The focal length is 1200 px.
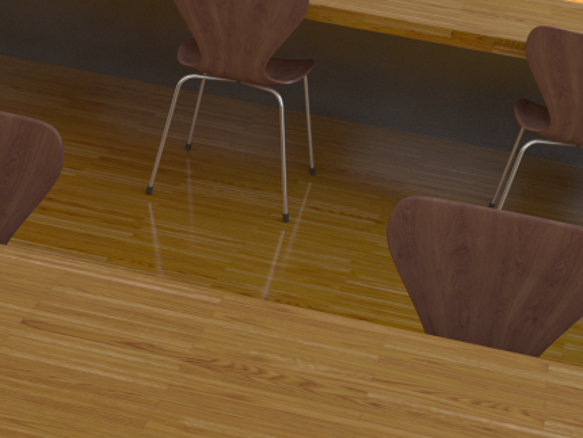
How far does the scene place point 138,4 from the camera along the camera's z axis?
13.9 feet

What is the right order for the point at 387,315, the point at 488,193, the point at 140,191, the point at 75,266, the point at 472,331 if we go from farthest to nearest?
the point at 488,193 > the point at 140,191 > the point at 387,315 > the point at 472,331 > the point at 75,266

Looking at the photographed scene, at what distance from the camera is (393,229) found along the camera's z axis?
2026mm

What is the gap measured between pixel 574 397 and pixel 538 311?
0.36 metres

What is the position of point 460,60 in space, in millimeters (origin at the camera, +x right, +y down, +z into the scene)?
(570, -536, 4030)

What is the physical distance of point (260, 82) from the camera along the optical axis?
334 cm

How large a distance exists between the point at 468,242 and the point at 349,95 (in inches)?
87.1

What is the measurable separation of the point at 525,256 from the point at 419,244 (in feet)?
0.59

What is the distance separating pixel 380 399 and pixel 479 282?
48 cm

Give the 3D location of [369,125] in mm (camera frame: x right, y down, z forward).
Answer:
(274, -328, 4197)

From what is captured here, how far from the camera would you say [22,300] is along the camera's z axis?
1756mm

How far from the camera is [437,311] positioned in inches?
81.0

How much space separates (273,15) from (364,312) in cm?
83

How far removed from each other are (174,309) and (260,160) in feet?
6.79

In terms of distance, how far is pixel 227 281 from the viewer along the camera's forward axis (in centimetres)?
310

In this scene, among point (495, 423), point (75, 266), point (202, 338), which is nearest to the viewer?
point (495, 423)

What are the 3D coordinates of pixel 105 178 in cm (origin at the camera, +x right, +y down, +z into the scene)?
(-55, -12, 358)

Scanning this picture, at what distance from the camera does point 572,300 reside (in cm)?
200

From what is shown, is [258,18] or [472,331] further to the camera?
[258,18]

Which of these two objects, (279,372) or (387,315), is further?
(387,315)

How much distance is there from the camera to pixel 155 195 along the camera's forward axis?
11.5 ft

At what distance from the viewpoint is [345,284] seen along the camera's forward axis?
3.15 meters

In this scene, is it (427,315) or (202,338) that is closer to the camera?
(202,338)
